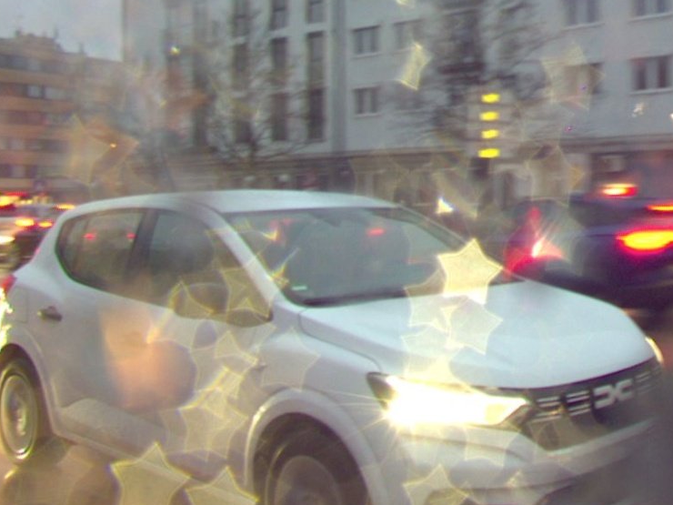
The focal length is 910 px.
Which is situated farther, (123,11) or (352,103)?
(123,11)

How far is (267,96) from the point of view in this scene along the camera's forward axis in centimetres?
4744

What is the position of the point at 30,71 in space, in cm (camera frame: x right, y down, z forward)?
(-478, -285, 1567)

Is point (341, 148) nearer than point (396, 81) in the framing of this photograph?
No

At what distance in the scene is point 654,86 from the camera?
105 ft

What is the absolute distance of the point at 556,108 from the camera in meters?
35.0

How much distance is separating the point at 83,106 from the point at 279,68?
3155 centimetres

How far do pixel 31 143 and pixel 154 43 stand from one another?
40.0 m

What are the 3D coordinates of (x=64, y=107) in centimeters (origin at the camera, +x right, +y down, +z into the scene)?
(-431, -232, 1583)

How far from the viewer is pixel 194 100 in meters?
41.9

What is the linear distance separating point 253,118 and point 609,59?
649 inches

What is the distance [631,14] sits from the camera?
32.4 meters

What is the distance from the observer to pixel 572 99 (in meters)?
34.4

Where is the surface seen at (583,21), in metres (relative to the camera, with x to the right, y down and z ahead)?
(9.57, -8.77, 33.96)

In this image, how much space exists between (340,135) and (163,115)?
8.63 m

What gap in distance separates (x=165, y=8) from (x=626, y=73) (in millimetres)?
29731

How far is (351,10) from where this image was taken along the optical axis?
43.0m

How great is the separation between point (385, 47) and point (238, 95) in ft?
33.9

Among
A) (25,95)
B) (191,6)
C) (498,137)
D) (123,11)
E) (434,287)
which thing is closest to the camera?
(434,287)

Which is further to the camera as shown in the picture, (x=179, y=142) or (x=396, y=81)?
(x=179, y=142)

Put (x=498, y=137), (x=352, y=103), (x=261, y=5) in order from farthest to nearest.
(x=261, y=5), (x=352, y=103), (x=498, y=137)

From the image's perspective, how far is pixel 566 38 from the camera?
34549 millimetres

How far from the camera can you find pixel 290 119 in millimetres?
46343
